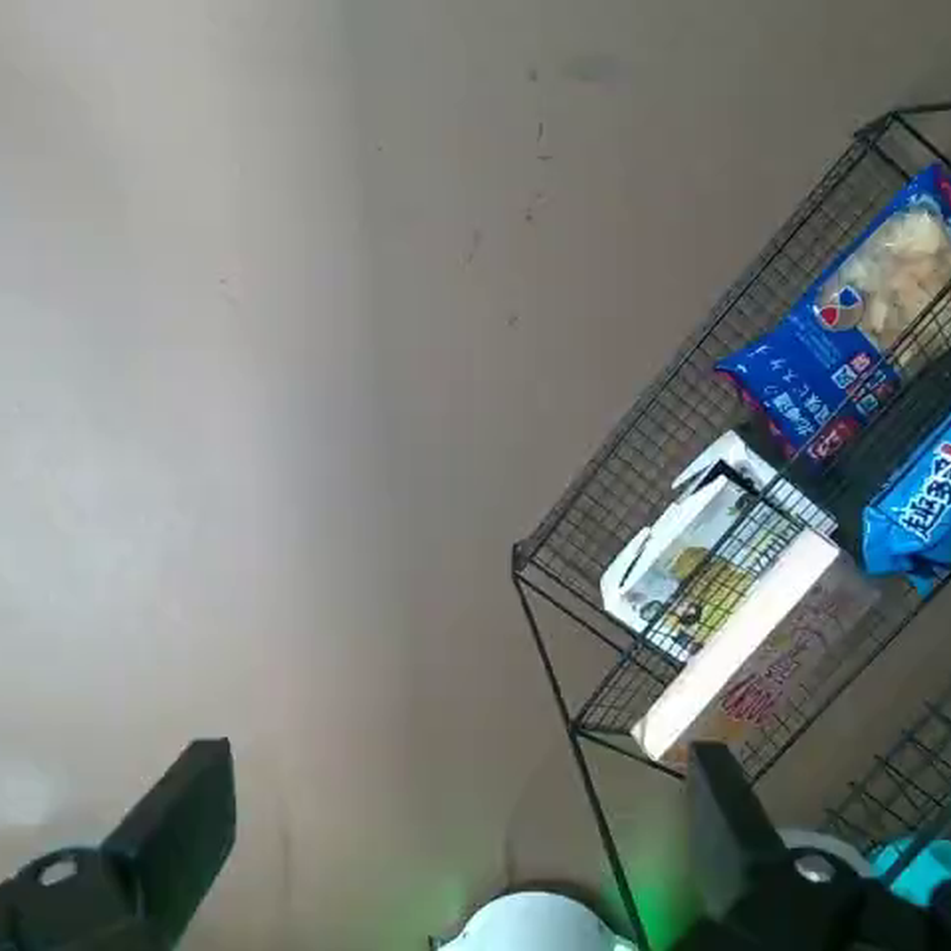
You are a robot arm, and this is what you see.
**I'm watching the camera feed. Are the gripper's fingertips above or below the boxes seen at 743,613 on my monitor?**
below

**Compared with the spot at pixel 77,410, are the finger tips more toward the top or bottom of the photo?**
bottom

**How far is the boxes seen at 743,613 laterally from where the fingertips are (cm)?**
13.5 cm right

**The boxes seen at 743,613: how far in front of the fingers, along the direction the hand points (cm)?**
25.5 cm

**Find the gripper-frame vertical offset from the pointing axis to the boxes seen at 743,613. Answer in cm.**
4.8 cm down

